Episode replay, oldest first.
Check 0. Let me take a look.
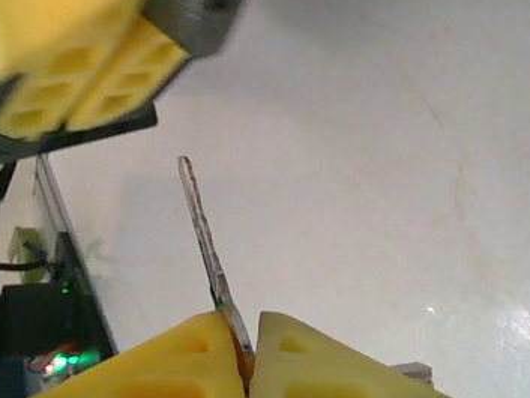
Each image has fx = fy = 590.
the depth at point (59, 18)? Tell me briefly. Approximately 10.2 cm.
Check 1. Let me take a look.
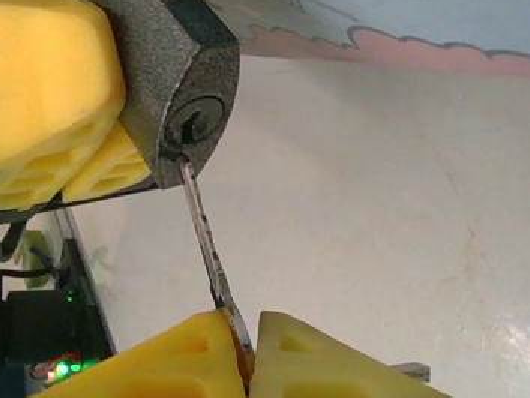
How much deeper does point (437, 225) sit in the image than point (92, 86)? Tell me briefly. My estimate is 7.5 cm.
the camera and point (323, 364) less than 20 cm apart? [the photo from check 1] yep
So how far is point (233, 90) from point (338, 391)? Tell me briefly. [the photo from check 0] Approximately 21.2 cm.
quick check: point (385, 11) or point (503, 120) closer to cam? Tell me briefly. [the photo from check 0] I'd say point (503, 120).
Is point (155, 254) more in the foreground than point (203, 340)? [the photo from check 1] nope
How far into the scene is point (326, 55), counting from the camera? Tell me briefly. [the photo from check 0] I'd say 20.7 cm.
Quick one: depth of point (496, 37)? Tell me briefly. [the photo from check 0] Close to 14.5 cm.
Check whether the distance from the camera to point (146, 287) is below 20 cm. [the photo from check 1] nope
